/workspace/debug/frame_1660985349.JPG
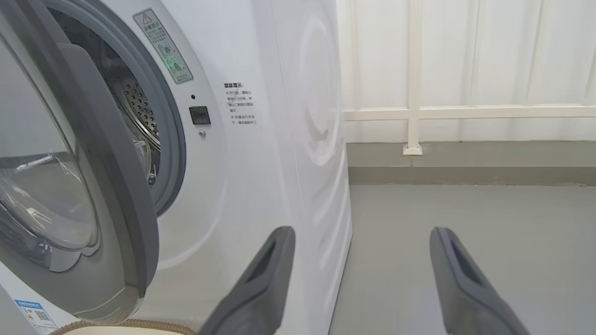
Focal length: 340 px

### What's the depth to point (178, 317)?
56.0 cm

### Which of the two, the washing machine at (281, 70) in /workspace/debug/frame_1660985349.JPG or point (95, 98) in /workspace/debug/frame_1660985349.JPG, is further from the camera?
The washing machine at (281, 70) in /workspace/debug/frame_1660985349.JPG

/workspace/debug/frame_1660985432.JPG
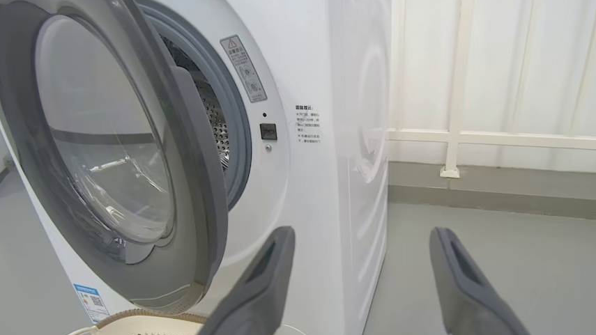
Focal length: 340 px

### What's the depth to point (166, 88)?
28.7 cm

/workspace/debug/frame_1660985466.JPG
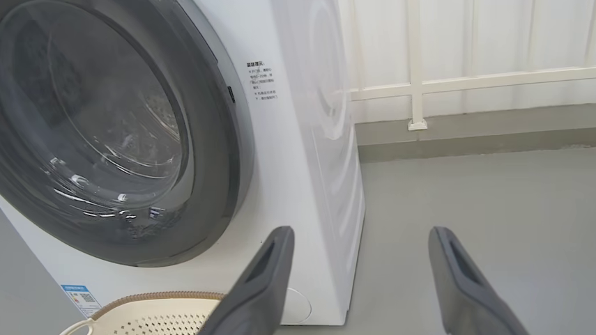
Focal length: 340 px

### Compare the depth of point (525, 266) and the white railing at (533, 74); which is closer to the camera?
Point (525, 266)

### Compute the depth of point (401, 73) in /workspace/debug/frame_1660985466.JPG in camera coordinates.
112.4 cm

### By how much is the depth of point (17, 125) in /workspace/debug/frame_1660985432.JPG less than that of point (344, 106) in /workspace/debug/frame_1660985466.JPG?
12.4 cm

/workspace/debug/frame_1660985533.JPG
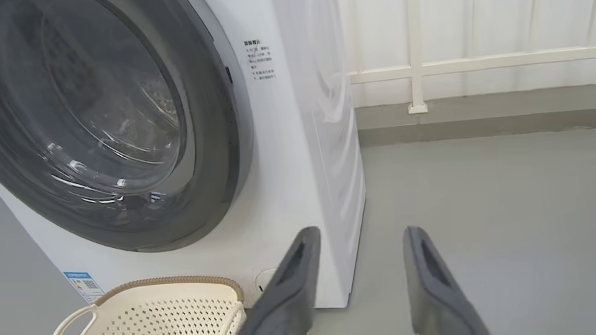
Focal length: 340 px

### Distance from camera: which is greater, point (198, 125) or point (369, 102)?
Point (369, 102)

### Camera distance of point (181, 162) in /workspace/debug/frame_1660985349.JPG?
44.9 cm

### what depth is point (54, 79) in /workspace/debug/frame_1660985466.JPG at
54.5 cm

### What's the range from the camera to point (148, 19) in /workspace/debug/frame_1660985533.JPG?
37.7 cm

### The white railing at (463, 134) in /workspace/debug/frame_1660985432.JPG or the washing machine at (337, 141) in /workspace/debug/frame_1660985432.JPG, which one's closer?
The washing machine

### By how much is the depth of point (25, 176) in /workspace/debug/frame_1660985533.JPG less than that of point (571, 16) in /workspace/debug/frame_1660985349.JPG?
32.2 cm

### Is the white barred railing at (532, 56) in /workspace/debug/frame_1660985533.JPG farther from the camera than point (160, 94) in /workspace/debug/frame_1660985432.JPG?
Yep

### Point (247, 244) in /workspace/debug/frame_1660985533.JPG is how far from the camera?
55.7 cm

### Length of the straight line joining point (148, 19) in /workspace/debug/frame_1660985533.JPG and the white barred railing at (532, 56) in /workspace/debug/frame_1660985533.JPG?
107.7 cm

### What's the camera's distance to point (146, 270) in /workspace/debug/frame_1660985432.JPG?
45.7 cm

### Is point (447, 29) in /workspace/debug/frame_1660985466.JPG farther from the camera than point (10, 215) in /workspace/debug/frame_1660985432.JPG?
Nope

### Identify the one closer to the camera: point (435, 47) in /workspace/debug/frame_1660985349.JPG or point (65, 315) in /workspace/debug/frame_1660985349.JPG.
Point (65, 315) in /workspace/debug/frame_1660985349.JPG

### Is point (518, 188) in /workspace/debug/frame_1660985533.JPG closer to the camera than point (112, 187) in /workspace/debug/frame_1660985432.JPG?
Nope

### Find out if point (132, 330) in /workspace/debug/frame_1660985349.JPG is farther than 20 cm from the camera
Yep

